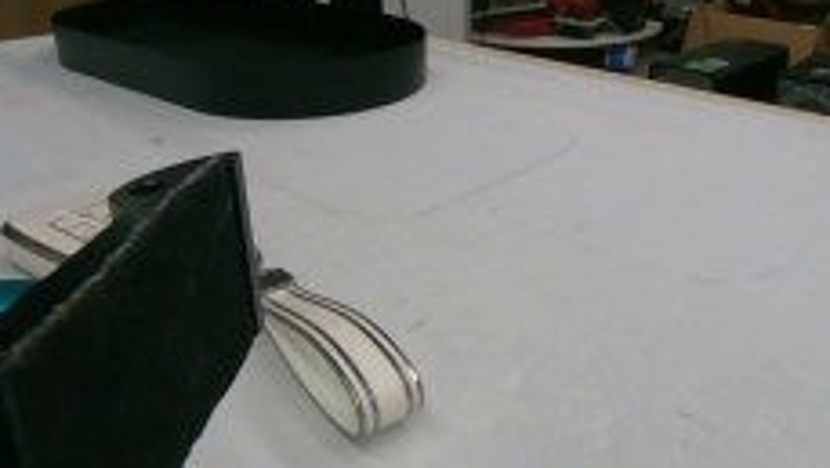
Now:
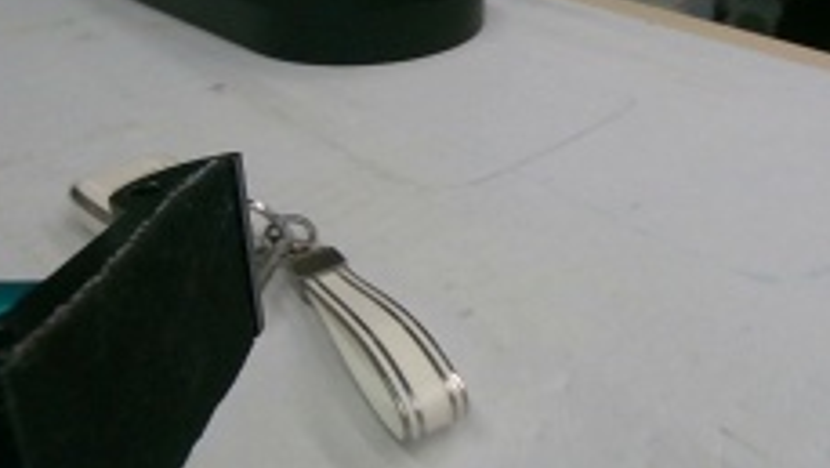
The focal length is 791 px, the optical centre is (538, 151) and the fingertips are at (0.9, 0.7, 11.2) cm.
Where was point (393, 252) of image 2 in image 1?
[342, 274]
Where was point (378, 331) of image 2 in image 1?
[334, 334]
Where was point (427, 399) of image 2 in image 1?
[383, 392]
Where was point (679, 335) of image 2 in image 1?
[632, 333]
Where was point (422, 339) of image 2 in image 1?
[379, 338]
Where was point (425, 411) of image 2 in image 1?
[381, 404]
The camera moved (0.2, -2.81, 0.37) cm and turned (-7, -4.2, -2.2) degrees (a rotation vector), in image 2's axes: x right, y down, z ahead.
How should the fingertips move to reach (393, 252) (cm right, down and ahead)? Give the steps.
Match in image 1: (342, 274)
Lens distortion: small
Corrected for the turn = (342, 274) rotated by (7, 4.2, 2.2) degrees = (402, 169)
Shift in y = 169 - 252 = -83 px
Pixels from centre = 169 - 151 = 18 px
Depth = (focal length * move down - pixels from centre * move ahead) / shift = (791 * (-2.81) - 18 * 0.37) / (-83) = (-2222.71 - 6.66) / (-83) = -2229.37 / (-83) = 26.9 cm
Right of the camera = (x - centre x) * depth / focal length = (393 - 538) * 26.9 / 791 = -4.9 cm
Down from the camera = (y - centre y) * depth / focal length = (252 - 151) * 26.9 / 791 = 3.4 cm
From the fingertips = (right, down, depth) - fingertips = (-4.9, 3.4, 26.9) - (0.9, 0.7, 11.2) = (-5.8, 2.7, 15.7) cm
Between the fingers? no
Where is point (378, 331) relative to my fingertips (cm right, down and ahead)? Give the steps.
Match in image 1: (334, 334)
Lens distortion: small
Corrected for the turn = (334, 334) rotated by (7, 4.2, 2.2) degrees = (393, 226)
Shift in y = 226 - 331 = -105 px
Pixels from centre = 226 - 151 = 75 px
Depth = (focal length * move down - pixels from centre * move ahead) / shift = (791 * (-2.81) - 75 * 0.37) / (-105) = (-2222.71 - 27.75) / (-105) = -2250.46 / (-105) = 21.4 cm
Right of the camera = (x - centre x) * depth / focal length = (378 - 538) * 21.4 / 791 = -4.3 cm
Down from the camera = (y - centre y) * depth / focal length = (331 - 151) * 21.4 / 791 = 4.9 cm
From the fingertips = (right, down, depth) - fingertips = (-4.3, 4.9, 21.4) - (0.9, 0.7, 11.2) = (-5.2, 4.2, 10.2) cm
Between the fingers? no
